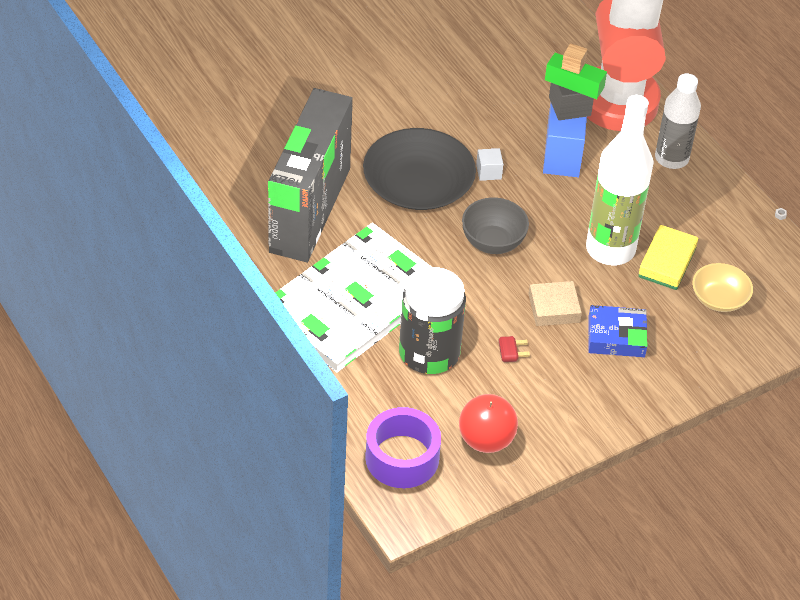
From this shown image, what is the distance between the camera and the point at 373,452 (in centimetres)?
269.0

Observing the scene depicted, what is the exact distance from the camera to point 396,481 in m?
2.701

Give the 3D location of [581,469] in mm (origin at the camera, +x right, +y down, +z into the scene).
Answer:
(249, 233, 2746)

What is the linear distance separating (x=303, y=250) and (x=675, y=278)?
55.1cm

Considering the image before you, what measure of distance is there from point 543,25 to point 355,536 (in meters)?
0.933

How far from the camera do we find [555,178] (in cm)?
310.7

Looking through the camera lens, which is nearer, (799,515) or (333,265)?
(333,265)

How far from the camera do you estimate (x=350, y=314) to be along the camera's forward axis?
2.883 metres

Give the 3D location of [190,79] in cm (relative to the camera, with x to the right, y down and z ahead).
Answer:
(-33.7, -35.5, 321.5)

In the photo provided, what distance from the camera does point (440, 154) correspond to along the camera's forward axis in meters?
3.112

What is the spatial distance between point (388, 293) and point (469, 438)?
29.7 centimetres

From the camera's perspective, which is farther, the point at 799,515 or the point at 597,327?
the point at 799,515

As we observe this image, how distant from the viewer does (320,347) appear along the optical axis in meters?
2.840

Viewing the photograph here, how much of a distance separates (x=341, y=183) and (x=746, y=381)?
68.7 centimetres

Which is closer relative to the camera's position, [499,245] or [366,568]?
[499,245]

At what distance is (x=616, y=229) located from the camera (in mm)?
2934

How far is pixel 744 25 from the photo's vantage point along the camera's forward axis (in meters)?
4.374

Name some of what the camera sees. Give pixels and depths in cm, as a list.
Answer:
- bowl (419,168): 310.2 cm
- block (575,81): 302.4 cm
